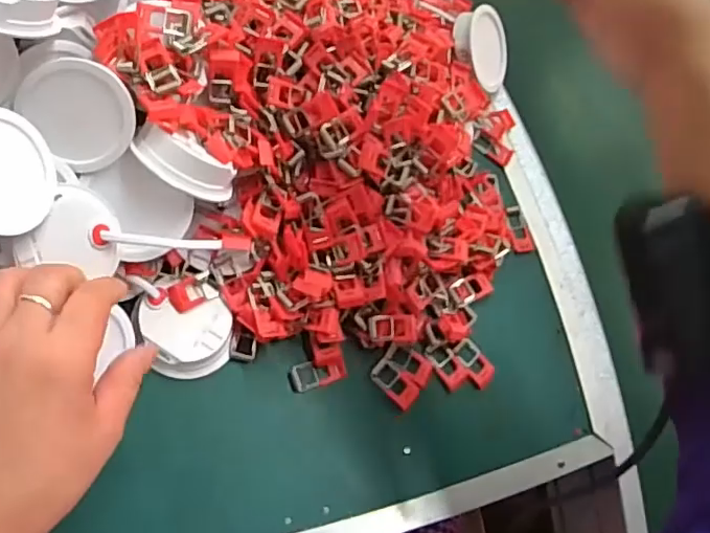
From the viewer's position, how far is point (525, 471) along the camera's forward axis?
448 mm

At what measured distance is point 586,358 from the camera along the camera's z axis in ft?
1.596

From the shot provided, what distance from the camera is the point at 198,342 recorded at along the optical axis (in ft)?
1.284

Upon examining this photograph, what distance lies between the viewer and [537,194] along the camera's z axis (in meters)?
0.526

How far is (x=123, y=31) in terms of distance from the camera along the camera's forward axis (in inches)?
13.77

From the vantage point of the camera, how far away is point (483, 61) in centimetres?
51.0

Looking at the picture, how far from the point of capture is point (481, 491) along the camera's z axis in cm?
43.5

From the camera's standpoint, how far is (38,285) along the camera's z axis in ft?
0.873

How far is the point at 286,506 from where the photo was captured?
15.59 inches
